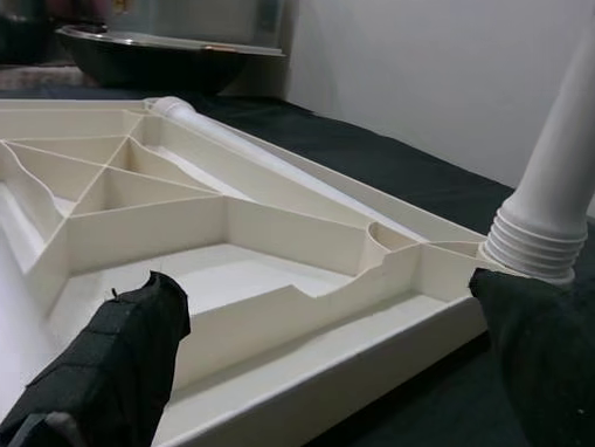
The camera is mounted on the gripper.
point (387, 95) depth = 30.3 in
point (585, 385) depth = 2.7 in
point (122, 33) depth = 33.8 in
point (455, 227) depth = 13.2 in
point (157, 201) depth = 13.8 in
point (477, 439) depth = 7.6 in
